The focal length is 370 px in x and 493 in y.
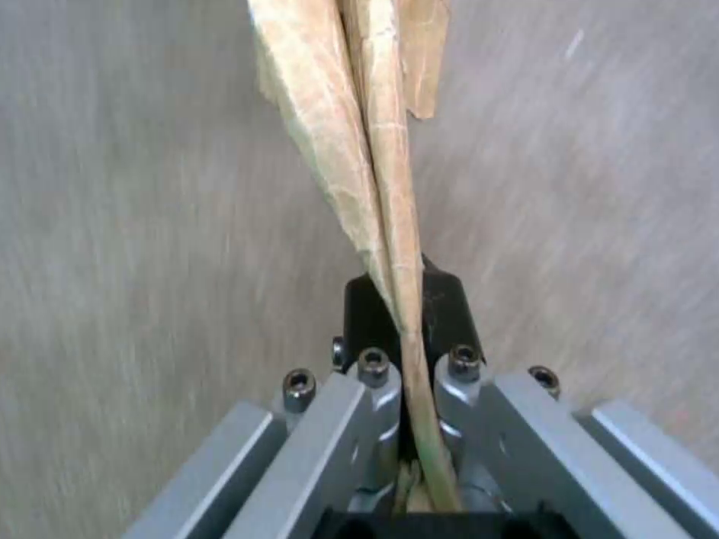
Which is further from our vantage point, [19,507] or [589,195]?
[589,195]

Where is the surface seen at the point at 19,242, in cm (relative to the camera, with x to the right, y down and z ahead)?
(-21.4, -1.3, 23.3)

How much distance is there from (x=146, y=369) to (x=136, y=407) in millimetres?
17

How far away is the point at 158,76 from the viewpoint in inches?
11.20

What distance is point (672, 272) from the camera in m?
0.32

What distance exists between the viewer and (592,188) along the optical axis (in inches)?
13.21

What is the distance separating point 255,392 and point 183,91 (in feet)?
0.60

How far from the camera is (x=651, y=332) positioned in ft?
0.99

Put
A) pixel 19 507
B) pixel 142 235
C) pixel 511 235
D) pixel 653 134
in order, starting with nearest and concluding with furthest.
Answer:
pixel 19 507 < pixel 142 235 < pixel 511 235 < pixel 653 134

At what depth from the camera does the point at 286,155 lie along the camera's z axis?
286mm

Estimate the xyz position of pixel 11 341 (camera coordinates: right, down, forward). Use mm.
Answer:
(-203, 32, 217)

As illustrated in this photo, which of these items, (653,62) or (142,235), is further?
(653,62)

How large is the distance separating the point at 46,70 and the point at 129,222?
0.11 meters

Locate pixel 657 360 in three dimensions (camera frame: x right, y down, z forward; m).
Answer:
(0.237, 0.055, 0.294)

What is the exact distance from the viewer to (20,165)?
0.25 meters

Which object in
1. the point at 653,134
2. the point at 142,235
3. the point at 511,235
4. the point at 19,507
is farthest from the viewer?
the point at 653,134

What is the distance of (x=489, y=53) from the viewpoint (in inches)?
14.25

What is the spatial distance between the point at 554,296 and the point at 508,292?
0.04 meters

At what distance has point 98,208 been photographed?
0.25 meters

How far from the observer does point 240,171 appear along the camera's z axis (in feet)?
0.90

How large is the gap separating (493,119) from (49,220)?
34.6 cm

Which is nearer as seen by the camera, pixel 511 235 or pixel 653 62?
pixel 511 235

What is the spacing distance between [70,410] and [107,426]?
22 mm
